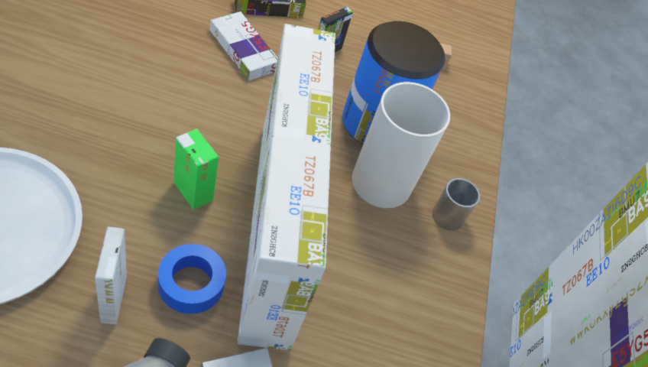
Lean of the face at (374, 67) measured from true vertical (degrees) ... 0
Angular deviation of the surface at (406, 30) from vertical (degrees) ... 90
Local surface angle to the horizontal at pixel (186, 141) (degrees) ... 1
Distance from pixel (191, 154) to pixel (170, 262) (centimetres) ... 8.8
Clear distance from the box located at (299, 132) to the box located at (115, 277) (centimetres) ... 9.4
